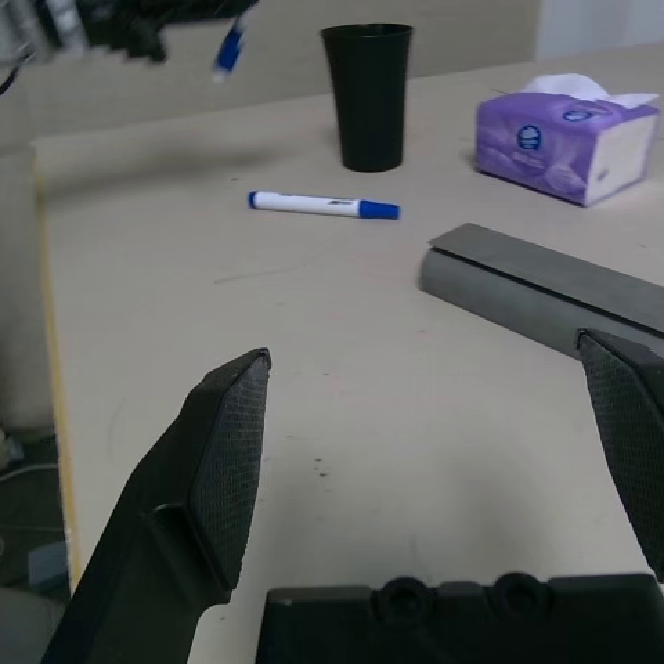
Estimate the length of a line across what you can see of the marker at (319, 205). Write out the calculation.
True size ≈ 12.9 cm
Endpoints: (249, 199), (399, 212)
Size in pixels = √((399 - 249)² + (212 - 199)²) = 151 px
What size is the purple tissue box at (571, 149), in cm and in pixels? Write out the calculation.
True size ≈ 14.8 cm
Endpoints: (477, 138), (647, 159)
Size in pixels = √((647 - 477)² + (159 - 138)²) = 171 px
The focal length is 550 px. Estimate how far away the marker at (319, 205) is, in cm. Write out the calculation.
Distance = focal length · true size / size in pixels = 550 · 12.9 / 151 = 47.0 cm
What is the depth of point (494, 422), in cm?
25.2
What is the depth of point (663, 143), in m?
0.563
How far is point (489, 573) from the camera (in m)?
0.192
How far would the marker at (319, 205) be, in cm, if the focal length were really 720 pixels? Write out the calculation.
Distance = focal length · true size / size in pixels = 720 · 12.9 / 151 = 61.5 cm
